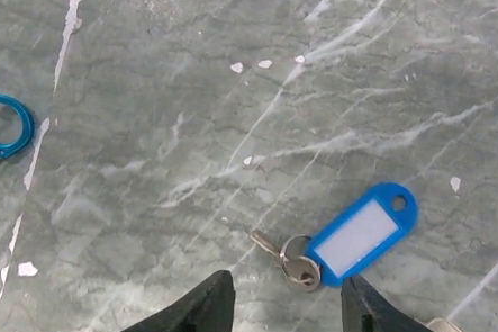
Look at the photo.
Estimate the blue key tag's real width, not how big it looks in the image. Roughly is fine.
0.02 m
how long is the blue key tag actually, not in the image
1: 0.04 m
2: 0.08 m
1
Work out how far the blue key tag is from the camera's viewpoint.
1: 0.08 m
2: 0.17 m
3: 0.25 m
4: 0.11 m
2
